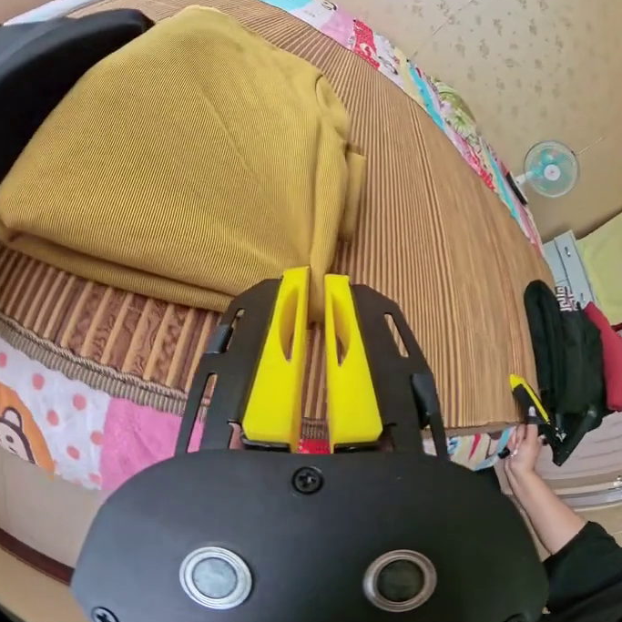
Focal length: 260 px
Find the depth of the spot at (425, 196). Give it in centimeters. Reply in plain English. It's about 45.5 centimetres away.
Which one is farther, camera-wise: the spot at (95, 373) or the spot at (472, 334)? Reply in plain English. The spot at (472, 334), I'd say.
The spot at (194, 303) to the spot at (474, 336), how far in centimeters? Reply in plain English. I get 44.2 centimetres.
